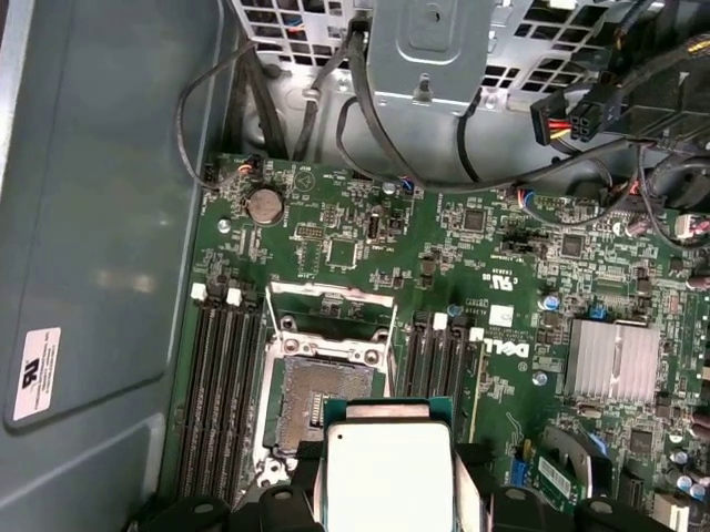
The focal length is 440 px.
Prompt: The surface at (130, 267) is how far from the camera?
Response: Depth: 20.2 cm.

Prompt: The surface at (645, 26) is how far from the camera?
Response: Depth: 18.6 cm.

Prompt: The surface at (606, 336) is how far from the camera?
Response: Depth: 24.2 cm.

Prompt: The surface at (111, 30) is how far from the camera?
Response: Depth: 16.6 cm.

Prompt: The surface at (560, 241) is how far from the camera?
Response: Depth: 25.5 cm.

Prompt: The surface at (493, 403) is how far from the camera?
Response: Depth: 25.3 cm.

